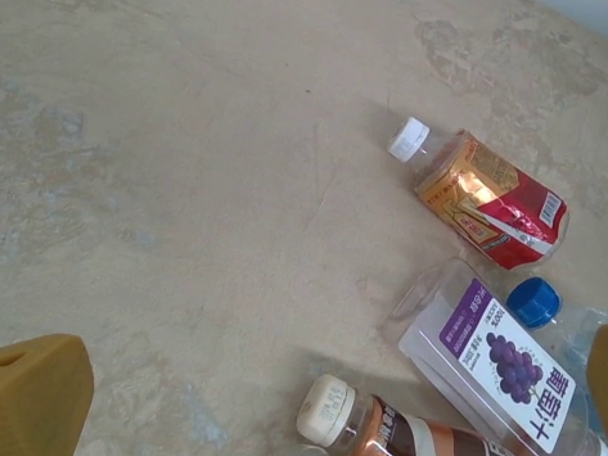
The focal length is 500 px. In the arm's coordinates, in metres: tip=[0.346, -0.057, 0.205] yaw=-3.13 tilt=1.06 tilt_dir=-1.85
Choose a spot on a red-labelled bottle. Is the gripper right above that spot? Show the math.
Red-labelled bottle: at (490, 199)
Going straight down, the gripper lands at: (155, 418)
Error right in the picture ≈ 0.183 m
Error up in the picture ≈ 0.135 m
Picture right, in the arm's axes = (cos(yaw), sin(yaw)) = (cos(-3.13), sin(-3.13)) = (-1.000, -0.012)
Picture up, in the arm's axes = (-sin(yaw), cos(yaw)) = (0.012, -1.000)
Move = error right × picture right + error up × picture up = 0.183 × (-1.000, -0.012) + 0.135 × (0.012, -1.000) = (-0.181, -0.137) m
New position = tip + move = (0.346, -0.057) + (-0.181, -0.137) = (0.165, -0.194) m
Distance to move = √((-0.181)² + (-0.137)²) = 0.227 m
Lined up (within 0.02 m)? 0.227 ≥ 0.02, so no
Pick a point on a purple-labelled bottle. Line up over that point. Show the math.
Purple-labelled bottle: at (503, 359)
Going straight down, the gripper lands at: (155, 418)
Error right in the picture ≈ 0.186 m
Error up in the picture ≈ 0.037 m
Picture right, in the arm's axes = (cos(yaw), sin(yaw)) = (cos(-3.13), sin(-3.13)) = (-1.000, -0.012)
Picture up, in the arm's axes = (-sin(yaw), cos(yaw)) = (0.012, -1.000)
Move = error right × picture right + error up × picture up = 0.186 × (-1.000, -0.012) + 0.037 × (0.012, -1.000) = (-0.186, -0.039) m
New position = tip + move = (0.346, -0.057) + (-0.186, -0.039) = (0.160, -0.096) m
Distance to move = √((-0.186)² + (-0.039)²) = 0.190 m
Lined up already (within 0.02 m)? 0.190 ≥ 0.02, so no
